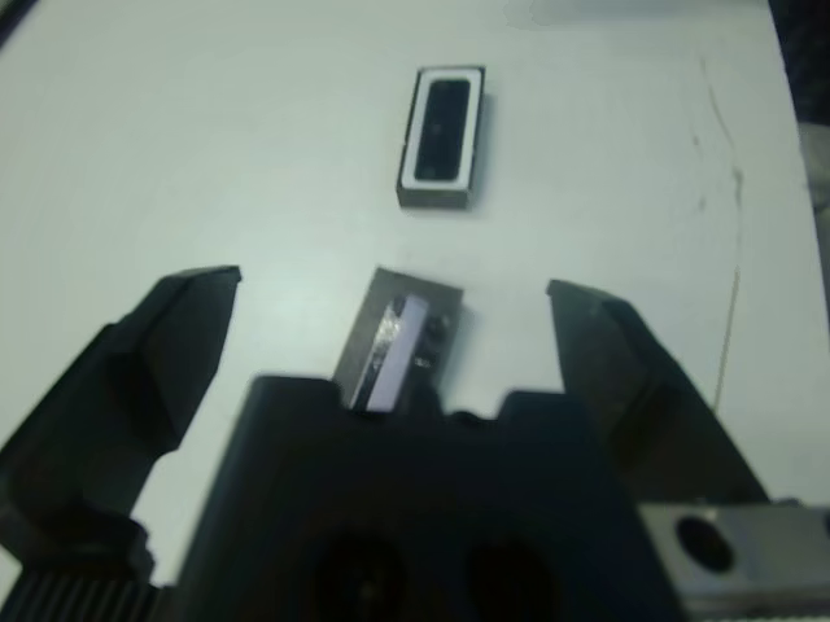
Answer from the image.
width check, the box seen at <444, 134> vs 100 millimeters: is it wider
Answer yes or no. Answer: No.
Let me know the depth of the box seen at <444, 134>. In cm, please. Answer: 24.9 centimeters.
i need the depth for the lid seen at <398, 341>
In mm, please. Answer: 209 millimeters.
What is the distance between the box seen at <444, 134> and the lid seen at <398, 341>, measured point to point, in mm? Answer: 141 millimeters.
